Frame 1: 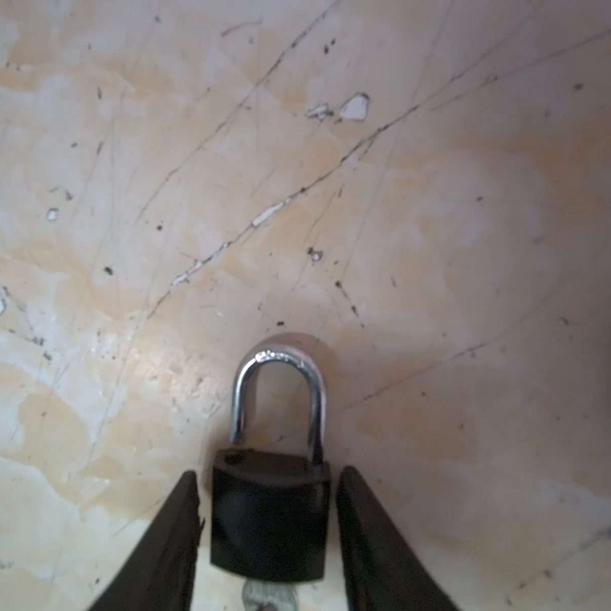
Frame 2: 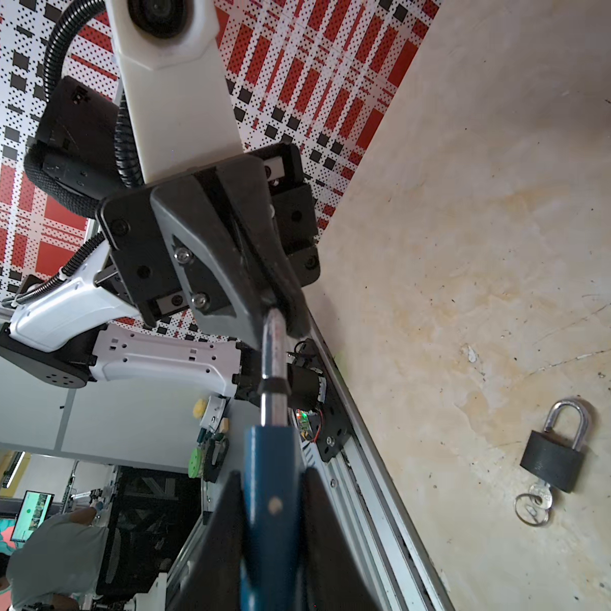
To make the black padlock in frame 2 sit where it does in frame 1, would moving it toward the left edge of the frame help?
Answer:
yes
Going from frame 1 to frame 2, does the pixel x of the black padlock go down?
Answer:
no
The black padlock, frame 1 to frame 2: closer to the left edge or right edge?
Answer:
right edge
